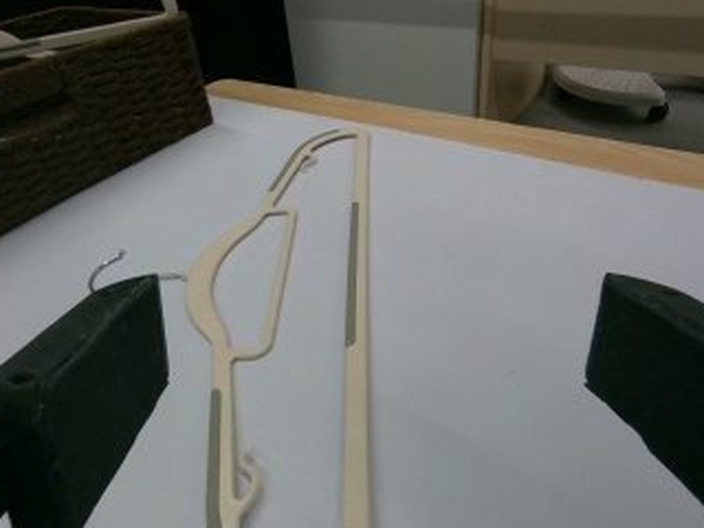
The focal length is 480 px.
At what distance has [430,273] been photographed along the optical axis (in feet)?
1.03

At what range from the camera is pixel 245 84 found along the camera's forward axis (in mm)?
687

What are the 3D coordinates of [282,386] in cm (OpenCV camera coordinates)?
(-3.8, 6.7, 25.9)

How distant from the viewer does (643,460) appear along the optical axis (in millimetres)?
209

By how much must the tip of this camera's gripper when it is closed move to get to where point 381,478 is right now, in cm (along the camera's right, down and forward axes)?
(0.9, 9.0, 10.3)

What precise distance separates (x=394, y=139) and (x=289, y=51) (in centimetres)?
121.3

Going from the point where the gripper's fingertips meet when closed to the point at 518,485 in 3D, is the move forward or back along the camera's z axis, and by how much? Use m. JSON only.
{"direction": "forward", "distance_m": 0.094}

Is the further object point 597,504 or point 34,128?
point 34,128

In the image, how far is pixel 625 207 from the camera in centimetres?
34.5

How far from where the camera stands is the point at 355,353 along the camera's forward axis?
269mm

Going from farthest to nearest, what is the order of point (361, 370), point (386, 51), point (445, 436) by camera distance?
point (386, 51) → point (361, 370) → point (445, 436)

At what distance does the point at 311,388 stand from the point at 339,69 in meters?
1.56

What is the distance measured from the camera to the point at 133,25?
0.46 m

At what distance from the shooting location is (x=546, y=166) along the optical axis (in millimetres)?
399

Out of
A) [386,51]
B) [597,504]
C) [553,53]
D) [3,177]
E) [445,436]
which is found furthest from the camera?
[386,51]

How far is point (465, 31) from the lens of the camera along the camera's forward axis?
1391 millimetres

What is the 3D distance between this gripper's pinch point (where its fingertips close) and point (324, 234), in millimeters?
252

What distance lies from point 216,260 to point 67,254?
0.14 metres

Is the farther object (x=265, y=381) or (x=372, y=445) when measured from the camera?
(x=265, y=381)

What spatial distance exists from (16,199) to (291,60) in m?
1.28

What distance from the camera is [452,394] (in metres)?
0.24

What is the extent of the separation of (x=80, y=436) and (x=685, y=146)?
1.85 meters

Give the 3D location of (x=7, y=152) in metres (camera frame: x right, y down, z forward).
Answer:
(-0.292, -0.094, 0.391)

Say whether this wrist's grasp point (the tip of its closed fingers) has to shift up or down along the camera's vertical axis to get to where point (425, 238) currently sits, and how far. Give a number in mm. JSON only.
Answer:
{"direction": "up", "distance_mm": 24}

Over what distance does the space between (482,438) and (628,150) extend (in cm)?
34.1

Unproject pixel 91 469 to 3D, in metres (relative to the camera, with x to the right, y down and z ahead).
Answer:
(-0.038, 0.030, 0.068)

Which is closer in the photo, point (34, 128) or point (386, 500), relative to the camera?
point (386, 500)
